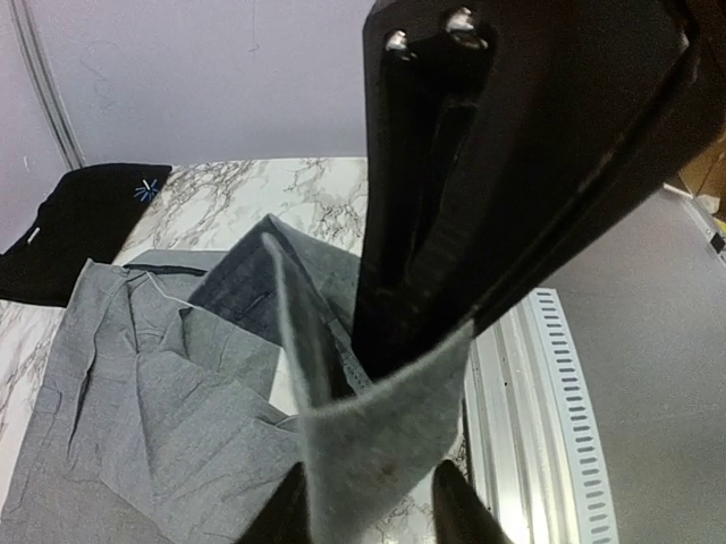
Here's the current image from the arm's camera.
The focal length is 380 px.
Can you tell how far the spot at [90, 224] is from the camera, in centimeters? Estimated at 46.1 cm.
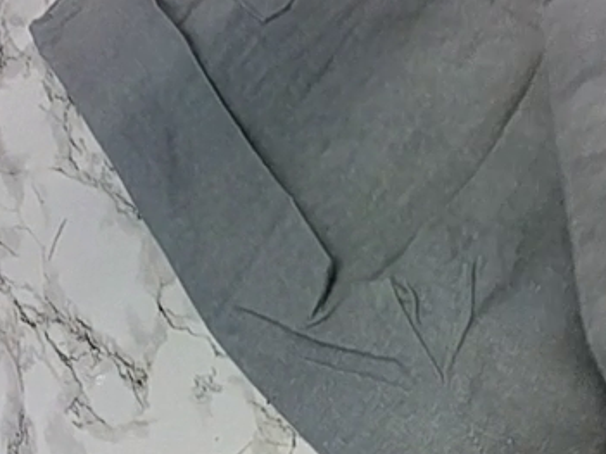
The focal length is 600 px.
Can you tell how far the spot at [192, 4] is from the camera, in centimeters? Estimated at 37.9 cm.
